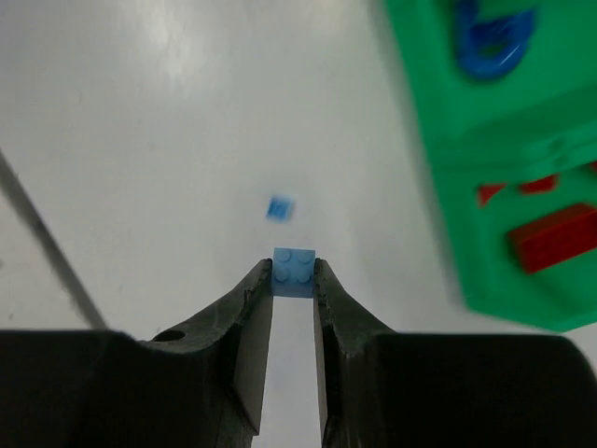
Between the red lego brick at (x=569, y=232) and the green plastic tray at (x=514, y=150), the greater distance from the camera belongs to the red lego brick.
